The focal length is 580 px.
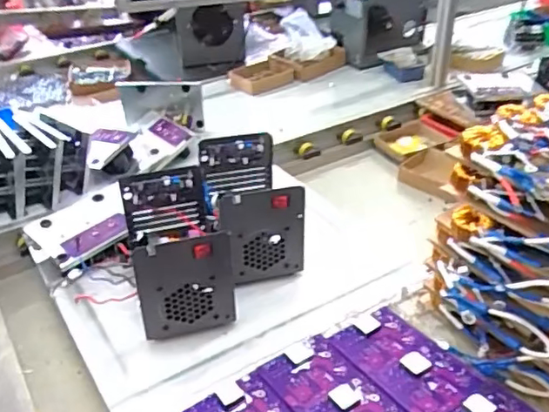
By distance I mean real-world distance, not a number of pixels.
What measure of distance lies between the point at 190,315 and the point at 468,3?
2.10 m

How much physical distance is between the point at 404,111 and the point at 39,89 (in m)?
1.21

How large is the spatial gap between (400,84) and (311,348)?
3.805 ft

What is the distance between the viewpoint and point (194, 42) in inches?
78.01

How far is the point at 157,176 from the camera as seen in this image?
38.91 inches

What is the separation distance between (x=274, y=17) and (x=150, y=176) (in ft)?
5.19

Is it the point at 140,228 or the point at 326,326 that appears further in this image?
the point at 140,228

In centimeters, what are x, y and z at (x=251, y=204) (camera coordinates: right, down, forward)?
(-3.7, -0.3, 95.5)

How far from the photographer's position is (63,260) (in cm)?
103.2

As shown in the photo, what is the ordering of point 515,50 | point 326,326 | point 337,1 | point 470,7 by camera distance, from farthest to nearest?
point 470,7 > point 515,50 > point 337,1 > point 326,326

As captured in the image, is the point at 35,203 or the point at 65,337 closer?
the point at 65,337

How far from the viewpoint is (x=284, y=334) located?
92.6cm

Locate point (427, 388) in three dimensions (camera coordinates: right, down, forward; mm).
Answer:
(213, 253, 815)

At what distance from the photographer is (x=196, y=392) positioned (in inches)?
32.66

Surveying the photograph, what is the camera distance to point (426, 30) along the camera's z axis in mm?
2187

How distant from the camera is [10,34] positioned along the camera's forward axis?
207.4cm

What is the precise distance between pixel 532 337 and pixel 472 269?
4.79 inches

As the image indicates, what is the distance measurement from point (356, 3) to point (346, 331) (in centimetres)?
132.3

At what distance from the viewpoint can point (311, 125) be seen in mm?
1812

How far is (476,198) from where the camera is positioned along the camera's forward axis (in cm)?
82.3

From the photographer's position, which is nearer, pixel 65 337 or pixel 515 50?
pixel 65 337

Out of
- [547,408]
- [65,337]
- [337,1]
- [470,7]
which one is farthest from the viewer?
[470,7]

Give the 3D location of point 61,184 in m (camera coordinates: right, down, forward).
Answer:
(-0.480, -0.049, 1.291)
